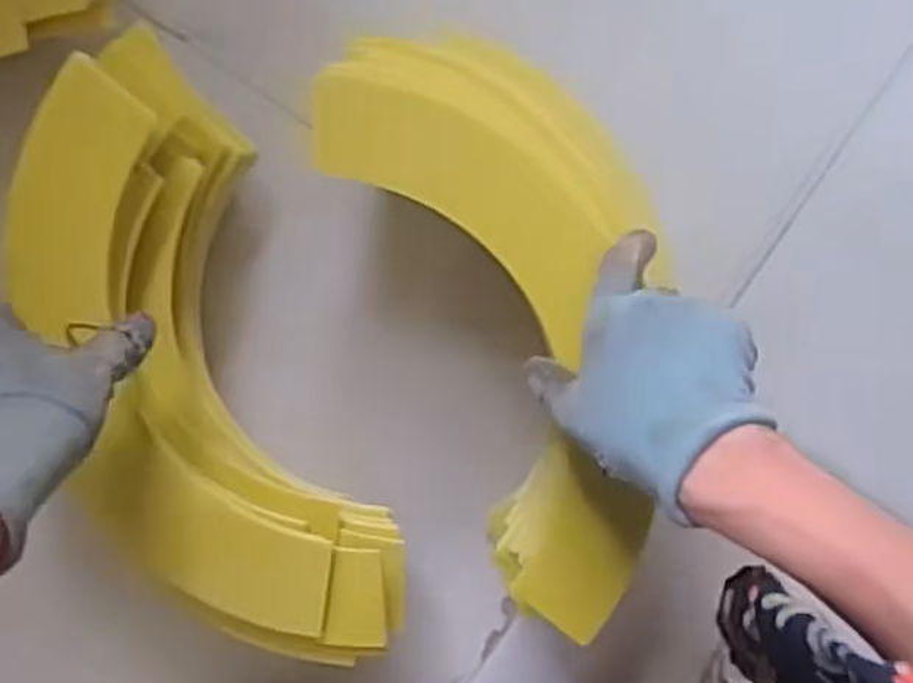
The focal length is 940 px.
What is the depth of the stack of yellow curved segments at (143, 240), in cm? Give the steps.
Opposite edges: (75, 51), (312, 662)
Actual span ≈ 37.6 cm
Span in pixels = sqrt((312 - 75)^2 + (662 - 51)^2) = 655 px
Depth = focal length * actual span / span in pixels = 940 * 37.6 / 655 = 54.0 cm
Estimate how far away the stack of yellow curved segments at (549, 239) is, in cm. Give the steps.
Opposite edges: (359, 39), (614, 612)
Actual span ≈ 36.3 cm
Span in pixels = sqrt((614 - 359)^2 + (612 - 39)^2) = 627 px
Depth = focal length * actual span / span in pixels = 940 * 36.3 / 627 = 54.4 cm
